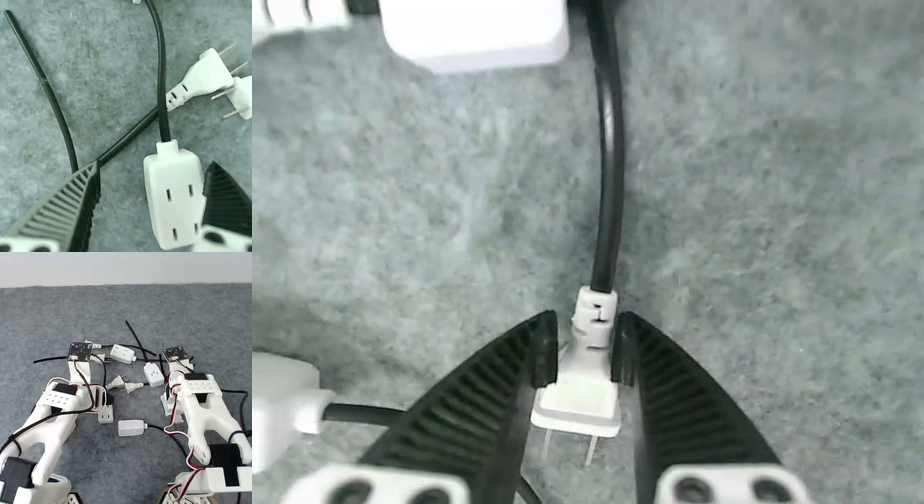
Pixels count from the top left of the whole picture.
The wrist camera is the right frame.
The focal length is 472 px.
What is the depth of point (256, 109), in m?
0.107
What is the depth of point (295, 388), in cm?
12.0
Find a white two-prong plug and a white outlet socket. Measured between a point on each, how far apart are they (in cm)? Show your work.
White two-prong plug: pixel (580, 385), depth ≈ 12.2 cm
White outlet socket: pixel (474, 29), depth ≈ 8.0 cm
Difference in the image plane ≈ 7.4 cm
Depth difference = 12.2 - 8.0 = 4.2 cm
Straight-line distance = √(difference in the image plane² + depth difference²) = √(7.4² + 4.2²) = 8.5 cm
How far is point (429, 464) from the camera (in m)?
0.077
